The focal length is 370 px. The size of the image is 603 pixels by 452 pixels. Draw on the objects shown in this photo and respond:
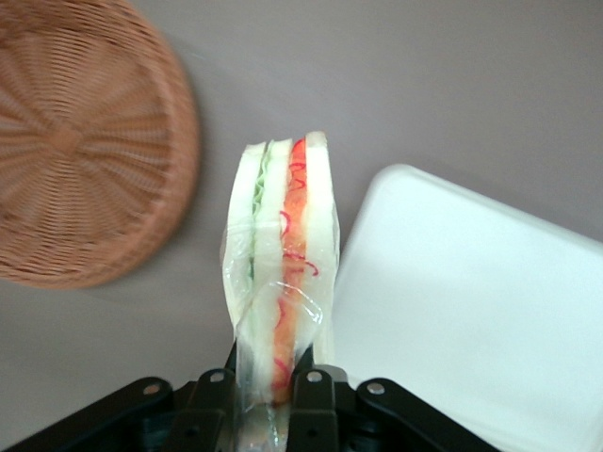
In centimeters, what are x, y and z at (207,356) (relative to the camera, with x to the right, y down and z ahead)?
(-11.4, 14.8, 42.9)

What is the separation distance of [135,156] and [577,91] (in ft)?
1.562

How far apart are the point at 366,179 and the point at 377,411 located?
32.2 centimetres

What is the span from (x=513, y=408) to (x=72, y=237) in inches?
21.57

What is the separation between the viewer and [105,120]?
37.8 centimetres

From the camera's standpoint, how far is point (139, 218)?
387mm

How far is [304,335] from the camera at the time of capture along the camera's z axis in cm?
13.2

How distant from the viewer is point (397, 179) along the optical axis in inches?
15.71

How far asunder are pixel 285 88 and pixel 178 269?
0.233 m

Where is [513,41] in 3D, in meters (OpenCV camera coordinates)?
(0.222, -0.200, 0.383)

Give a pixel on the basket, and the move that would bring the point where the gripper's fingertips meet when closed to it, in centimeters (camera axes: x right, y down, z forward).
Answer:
[86, 141], offset (-21.8, -14.6, 21.9)

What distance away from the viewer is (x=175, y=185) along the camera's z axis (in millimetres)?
339

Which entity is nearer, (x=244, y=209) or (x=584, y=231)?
(x=244, y=209)

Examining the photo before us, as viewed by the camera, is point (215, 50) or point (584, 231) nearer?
point (215, 50)

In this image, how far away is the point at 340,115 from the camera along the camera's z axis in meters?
0.392

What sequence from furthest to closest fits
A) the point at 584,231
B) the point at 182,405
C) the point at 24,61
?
the point at 584,231
the point at 24,61
the point at 182,405

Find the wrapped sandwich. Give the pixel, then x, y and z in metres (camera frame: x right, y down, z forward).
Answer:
(284, 255), at (-0.007, 0.009, 0.136)

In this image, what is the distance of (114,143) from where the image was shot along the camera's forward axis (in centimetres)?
38.2

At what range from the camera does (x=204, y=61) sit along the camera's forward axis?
382mm
